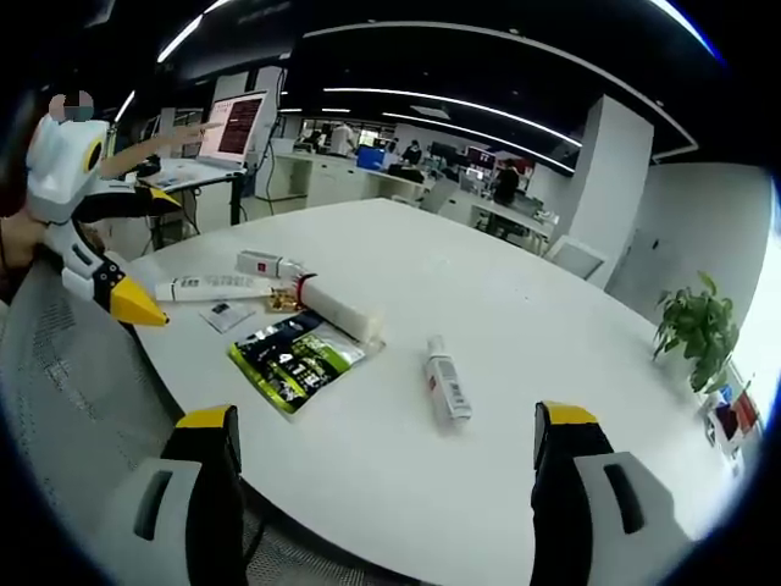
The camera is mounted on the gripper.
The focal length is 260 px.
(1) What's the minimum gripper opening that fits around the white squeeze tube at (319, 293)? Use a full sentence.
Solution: The estimated width of the white squeeze tube at (319, 293) is 1.6 inches.
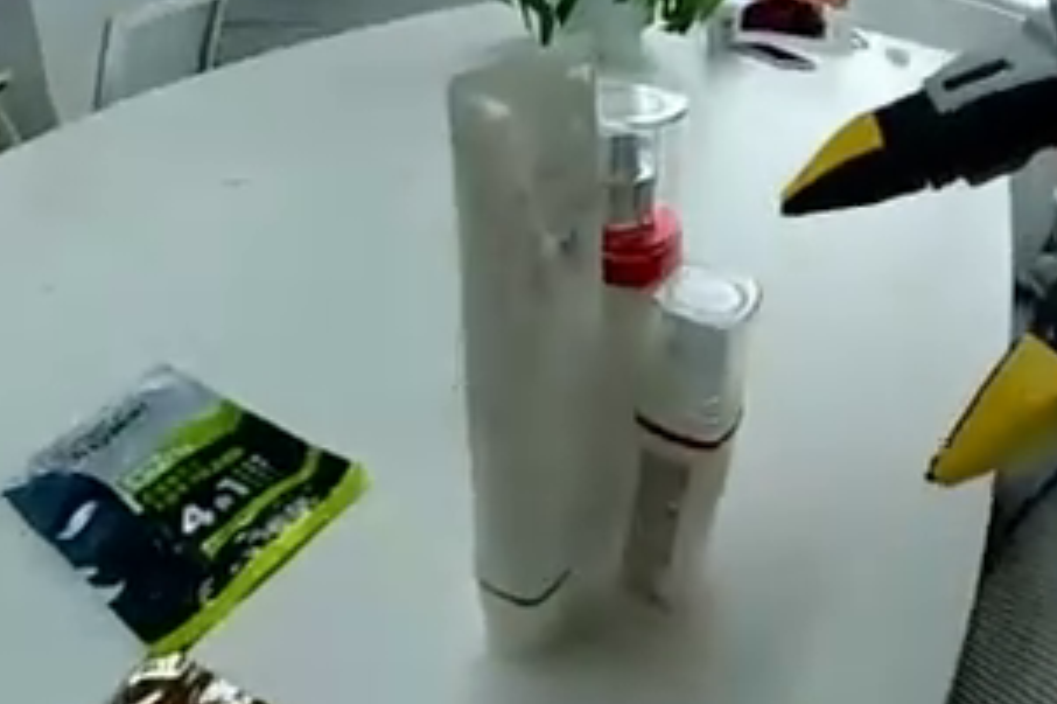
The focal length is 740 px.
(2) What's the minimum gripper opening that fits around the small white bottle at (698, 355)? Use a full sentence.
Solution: The estimated width of the small white bottle at (698, 355) is 1.1 inches.
